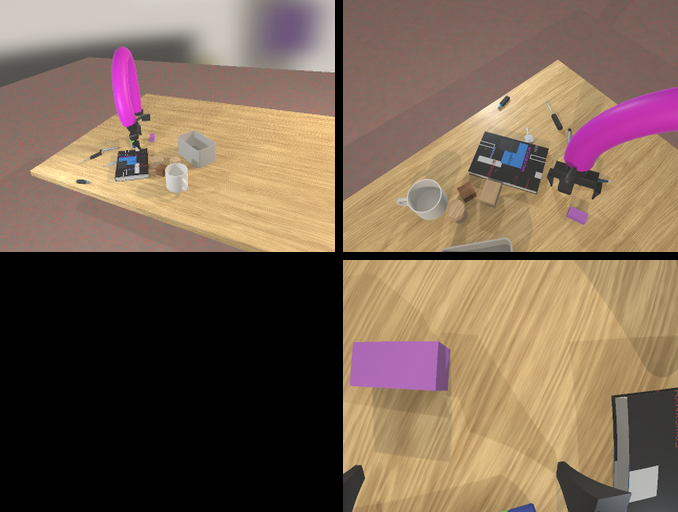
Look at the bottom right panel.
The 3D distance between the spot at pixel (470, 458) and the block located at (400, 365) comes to 64 mm.
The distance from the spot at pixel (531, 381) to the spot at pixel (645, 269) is 108 mm.
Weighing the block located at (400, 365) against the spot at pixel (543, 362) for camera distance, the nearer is the block located at (400, 365).
